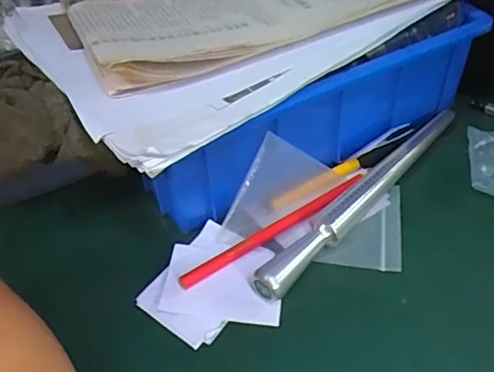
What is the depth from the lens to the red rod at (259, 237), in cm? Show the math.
Opposite edges: (180, 284), (363, 176)
Physical span parallel to the image plane ~ 14.5 cm
Apparent span = sqrt((363 - 180)**2 + (284 - 176)**2) = 212 px
Focal length ~ 510 px
Distance = focal length * physical span / apparent span = 510 * 14.5 / 212 = 34.9 cm
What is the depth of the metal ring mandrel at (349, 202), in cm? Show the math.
Opposite edges: (259, 294), (447, 109)
Physical span parallel to the image plane ~ 18.9 cm
Apparent span = sqrt((447 - 259)**2 + (294 - 109)**2) = 264 px
Distance = focal length * physical span / apparent span = 510 * 18.9 / 264 = 36.5 cm
